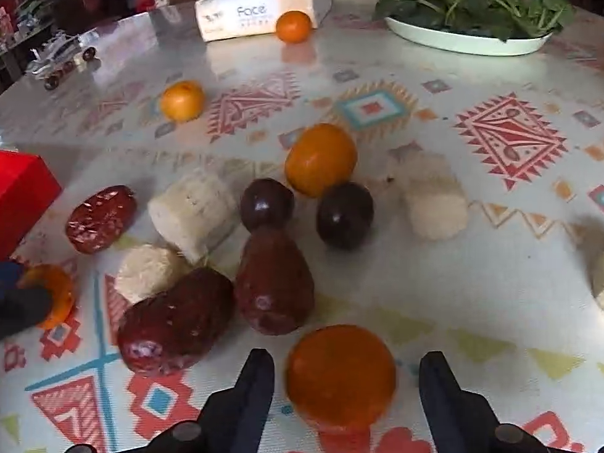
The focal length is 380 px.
The orange at (341, 370) has a width of 34 mm.
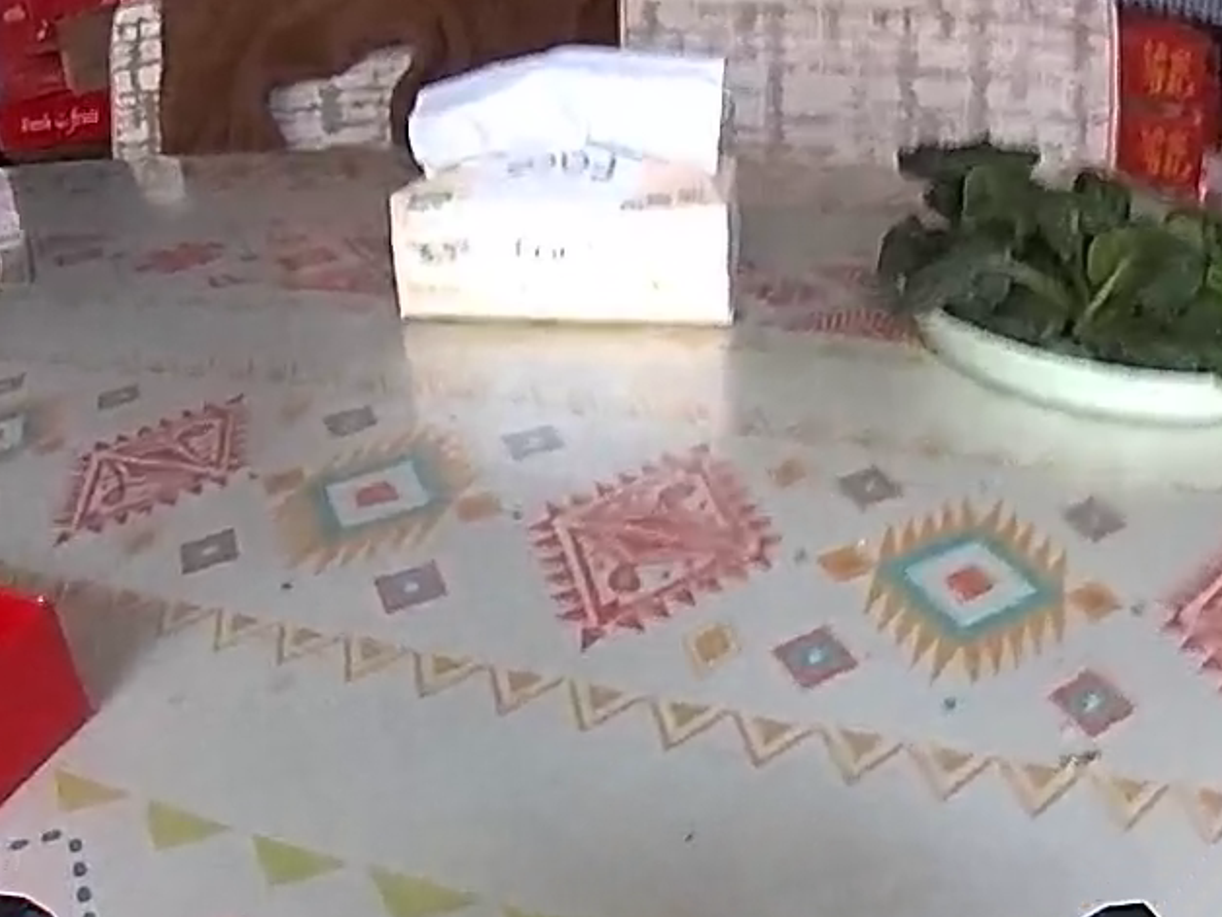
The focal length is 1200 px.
The white tissue box at (553, 240) has a width of 69 mm.
